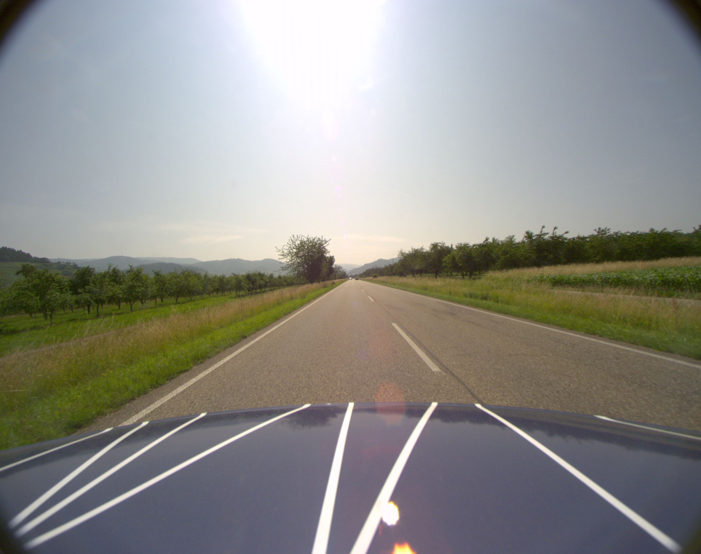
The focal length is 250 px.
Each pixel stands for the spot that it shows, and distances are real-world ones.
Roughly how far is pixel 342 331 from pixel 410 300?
9400 mm

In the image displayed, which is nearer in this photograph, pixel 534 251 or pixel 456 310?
pixel 456 310

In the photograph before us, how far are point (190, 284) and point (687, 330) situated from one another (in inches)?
1778

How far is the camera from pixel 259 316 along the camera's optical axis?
12.4 meters

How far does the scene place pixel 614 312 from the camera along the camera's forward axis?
7.92m

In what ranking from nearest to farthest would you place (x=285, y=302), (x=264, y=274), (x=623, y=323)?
(x=623, y=323) → (x=285, y=302) → (x=264, y=274)

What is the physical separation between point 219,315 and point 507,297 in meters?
13.9

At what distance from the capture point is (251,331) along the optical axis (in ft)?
26.1

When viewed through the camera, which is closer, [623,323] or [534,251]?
[623,323]

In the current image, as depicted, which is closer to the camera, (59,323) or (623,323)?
(623,323)

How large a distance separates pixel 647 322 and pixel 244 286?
51.4m

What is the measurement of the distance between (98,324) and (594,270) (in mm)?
47109

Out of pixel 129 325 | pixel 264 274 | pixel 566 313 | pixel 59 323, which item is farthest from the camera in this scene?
pixel 264 274

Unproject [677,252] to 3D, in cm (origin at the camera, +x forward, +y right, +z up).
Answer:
(5212, 6885, 579)

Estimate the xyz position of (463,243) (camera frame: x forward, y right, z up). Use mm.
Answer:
(47334, 21394, 6947)

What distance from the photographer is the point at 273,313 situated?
40.7 ft

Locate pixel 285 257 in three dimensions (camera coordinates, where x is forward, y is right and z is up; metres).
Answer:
(51.68, -13.99, 4.65)

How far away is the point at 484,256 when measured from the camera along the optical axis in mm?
37767

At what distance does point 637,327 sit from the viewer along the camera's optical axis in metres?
6.58

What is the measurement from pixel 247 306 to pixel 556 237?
49.8 metres

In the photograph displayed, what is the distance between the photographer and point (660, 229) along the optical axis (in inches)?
2010

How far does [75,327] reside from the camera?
19.8m

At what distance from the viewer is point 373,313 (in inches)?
432
